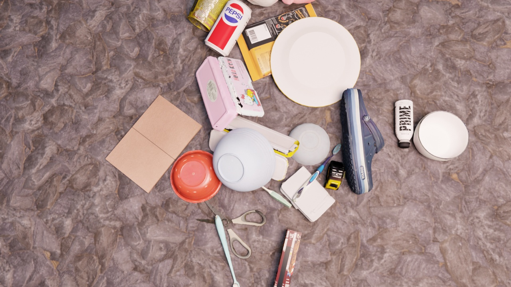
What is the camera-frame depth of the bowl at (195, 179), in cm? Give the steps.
Opposite edges: (196, 150), (195, 203)
Actual size across the view ≈ 12.7 cm
Apparent size = √((196 − 195)² + (203 − 150)²) = 53 px
Focal length ≈ 370 px
Distance from the camera = focal length × actual size ÷ apparent size = 370 × 12.7 ÷ 53 = 88.7 cm
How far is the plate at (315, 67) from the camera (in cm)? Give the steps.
Opposite edges: (315, 16), (315, 107)
Actual size across the view ≈ 22.6 cm
Apparent size = 107 − 16 = 91 px
Distance from the camera = focal length × actual size ÷ apparent size = 370 × 22.6 ÷ 91 = 91.9 cm
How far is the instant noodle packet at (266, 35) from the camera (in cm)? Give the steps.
Opposite edges: (238, 45), (316, 16)
Actual size across the view ≈ 21.7 cm
Apparent size = √((316 − 238)² + (45 − 16)²) = 83 px
Distance from the camera = focal length × actual size ÷ apparent size = 370 × 21.7 ÷ 83 = 96.7 cm
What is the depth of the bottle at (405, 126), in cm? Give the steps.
Opposite edges: (403, 99), (404, 148)
Actual size across the view ≈ 11.8 cm
Apparent size = √((404 − 403)² + (148 − 99)²) = 49 px
Distance from the camera = focal length × actual size ÷ apparent size = 370 × 11.8 ÷ 49 = 89.1 cm
